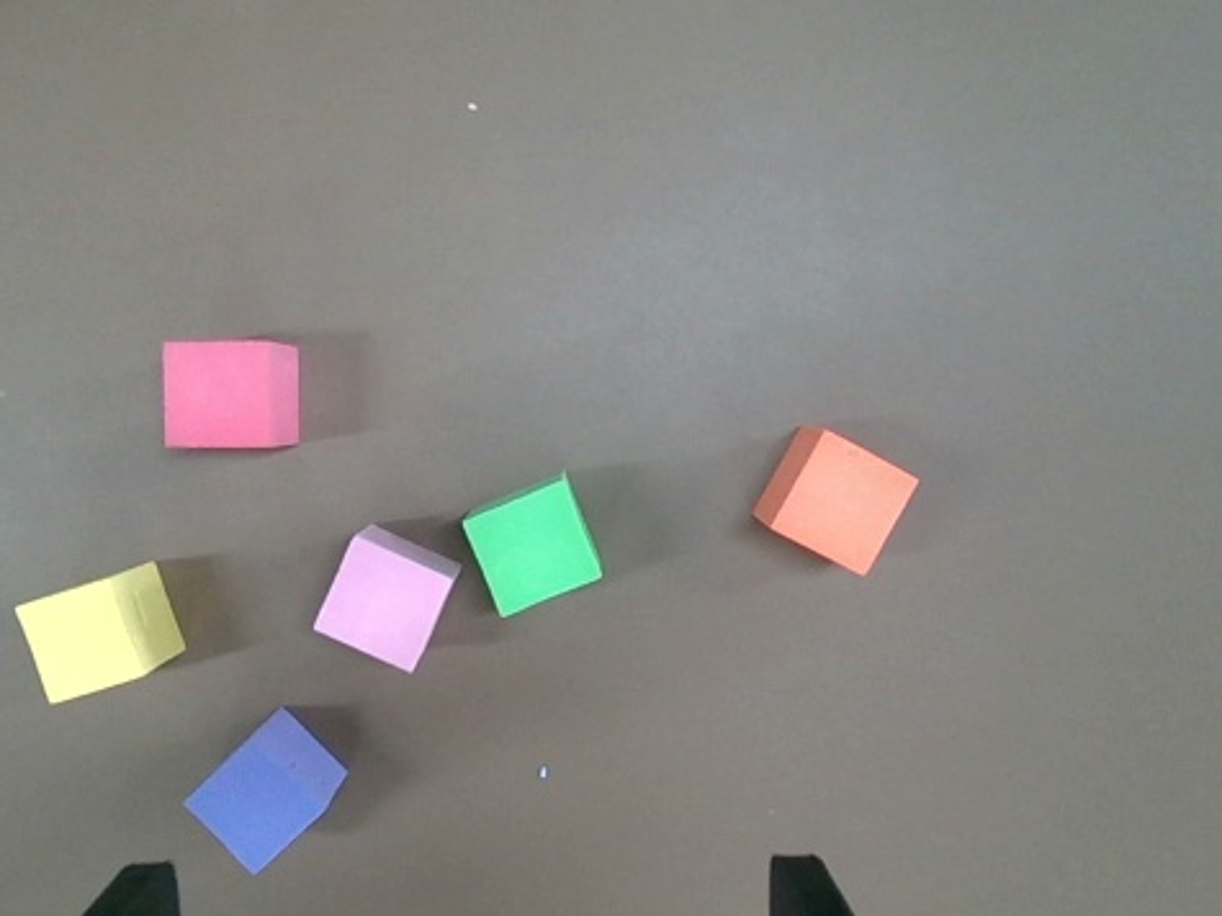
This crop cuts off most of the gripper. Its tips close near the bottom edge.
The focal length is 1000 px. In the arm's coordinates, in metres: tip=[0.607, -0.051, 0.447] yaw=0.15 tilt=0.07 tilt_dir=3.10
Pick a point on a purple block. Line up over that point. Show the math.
Purple block: pixel (281, 780)
Where the gripper would land: (561, 547)
Gap right in the image ≈ -0.164 m
Gap up in the image ≈ -0.136 m
Image right, in the arm's axes = (cos(yaw), sin(yaw)) = (cos(0.15), sin(0.15)) = (0.989, 0.149)
Image up, in the arm's axes = (-sin(yaw), cos(yaw)) = (-0.149, 0.989)
Move = gap right * image right + gap up * image up = -0.164 * (0.989, 0.149) + (-0.136) * (-0.149, 0.989) = (-0.142, -0.159) m
New position = tip + move = (0.607, -0.051) + (-0.142, -0.159) = (0.465, -0.210) m
Distance to move = sqrt((-0.142)^2 + (-0.159)^2) = 0.213 m
Lined up already (within 0.02 m)? 0.213 >= 0.02, so no
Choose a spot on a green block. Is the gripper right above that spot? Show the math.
Green block: pixel (531, 541)
Where the gripper would land: (561, 547)
Gap right in the image ≈ -0.017 m
Gap up in the image ≈ 0.004 m
Image right, in the arm's axes = (cos(yaw), sin(yaw)) = (cos(0.15), sin(0.15)) = (0.989, 0.149)
Image up, in the arm's axes = (-sin(yaw), cos(yaw)) = (-0.149, 0.989)
Move = gap right * image right + gap up * image up = -0.017 * (0.989, 0.149) + 0.004 * (-0.149, 0.989) = (-0.017, 0.001) m
New position = tip + move = (0.607, -0.051) + (-0.017, 0.001) = (0.590, -0.050) m
Distance to move = sqrt((-0.017)^2 + 0.001^2) = 0.017 m
Lined up (within 0.02 m)? 0.017 < 0.02, so yes
